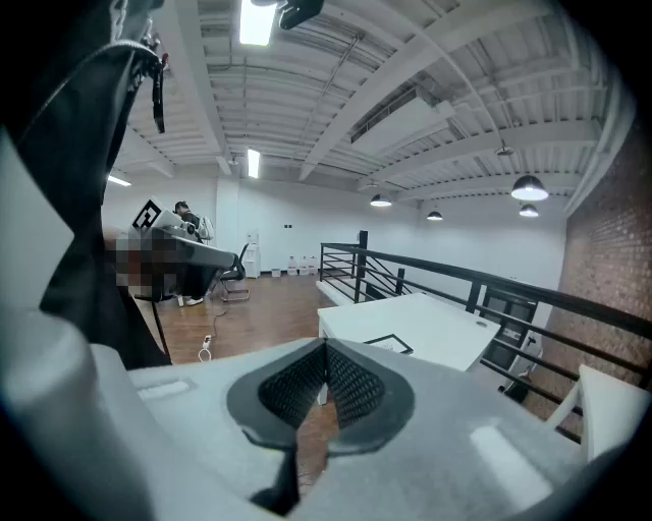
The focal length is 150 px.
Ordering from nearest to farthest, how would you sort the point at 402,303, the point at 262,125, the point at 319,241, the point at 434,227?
1. the point at 402,303
2. the point at 262,125
3. the point at 319,241
4. the point at 434,227

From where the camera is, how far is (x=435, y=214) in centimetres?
429.3

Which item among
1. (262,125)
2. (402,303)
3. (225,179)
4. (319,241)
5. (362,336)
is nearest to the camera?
(362,336)

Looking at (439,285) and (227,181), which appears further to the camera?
(439,285)

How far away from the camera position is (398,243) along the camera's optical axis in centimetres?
544.4

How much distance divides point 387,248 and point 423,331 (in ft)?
16.612

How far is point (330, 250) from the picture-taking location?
4377 millimetres

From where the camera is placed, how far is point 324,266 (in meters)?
4.303

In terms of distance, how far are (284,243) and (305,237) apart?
0.595 m

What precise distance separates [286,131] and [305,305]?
3.027 meters

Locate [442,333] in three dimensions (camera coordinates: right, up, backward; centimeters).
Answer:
(49.8, -31.2, -54.2)

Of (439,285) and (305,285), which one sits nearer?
(305,285)

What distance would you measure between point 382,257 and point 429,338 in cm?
116.7

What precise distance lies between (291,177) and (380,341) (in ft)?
14.335

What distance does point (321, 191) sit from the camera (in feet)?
13.858

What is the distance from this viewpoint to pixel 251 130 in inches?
77.63

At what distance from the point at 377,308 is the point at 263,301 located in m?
2.271

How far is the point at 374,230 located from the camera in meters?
5.011

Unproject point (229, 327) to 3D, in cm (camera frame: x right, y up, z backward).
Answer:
(-125.5, -84.0, -168.6)

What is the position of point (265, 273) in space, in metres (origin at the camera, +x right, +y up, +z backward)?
(-1.728, -0.321, -4.066)

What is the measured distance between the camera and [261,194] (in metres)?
3.678

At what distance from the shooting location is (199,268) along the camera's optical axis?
0.186 meters

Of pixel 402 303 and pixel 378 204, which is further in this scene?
pixel 378 204
